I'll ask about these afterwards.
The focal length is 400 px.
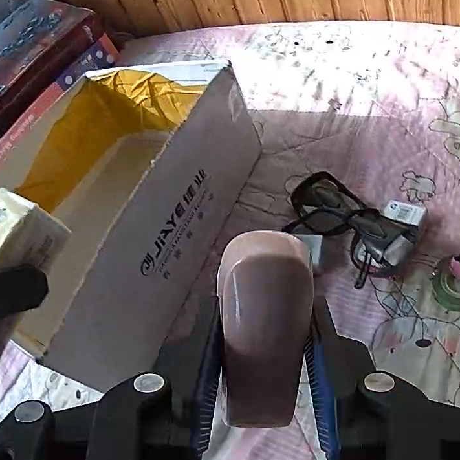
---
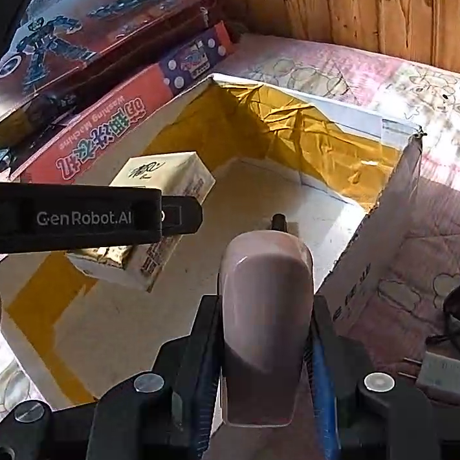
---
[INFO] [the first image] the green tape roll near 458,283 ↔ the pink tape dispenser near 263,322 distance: 24.5 cm
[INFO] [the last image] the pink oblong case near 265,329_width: 2.3 cm
